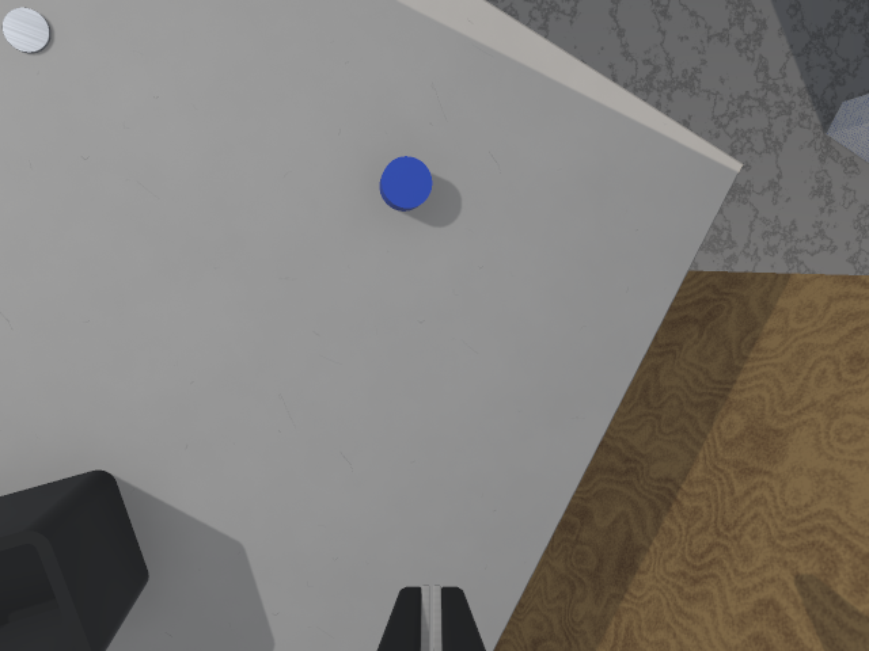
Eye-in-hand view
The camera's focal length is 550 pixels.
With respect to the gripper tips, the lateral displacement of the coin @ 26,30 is 0.222 metres left.
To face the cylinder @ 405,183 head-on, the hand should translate 0.016 metres left and 0.051 metres up.
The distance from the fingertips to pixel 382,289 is 0.255 metres.
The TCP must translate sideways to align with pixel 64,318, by 0.216 metres left.
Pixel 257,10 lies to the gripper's left.
